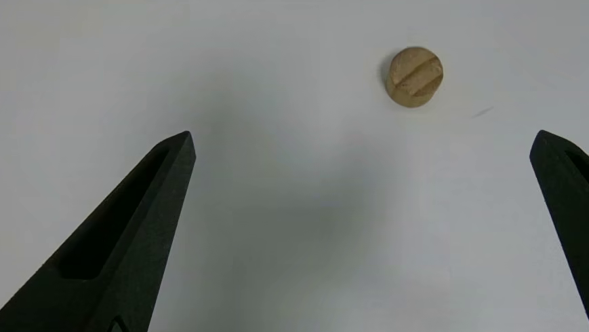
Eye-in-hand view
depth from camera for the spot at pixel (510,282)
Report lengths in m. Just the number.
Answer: 0.246
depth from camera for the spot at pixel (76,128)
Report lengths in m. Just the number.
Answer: 0.286
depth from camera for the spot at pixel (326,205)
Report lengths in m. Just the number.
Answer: 0.264
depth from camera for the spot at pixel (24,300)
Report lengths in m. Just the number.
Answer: 0.070
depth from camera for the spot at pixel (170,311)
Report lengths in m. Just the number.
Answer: 0.261
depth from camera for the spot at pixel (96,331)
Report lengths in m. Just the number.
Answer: 0.069
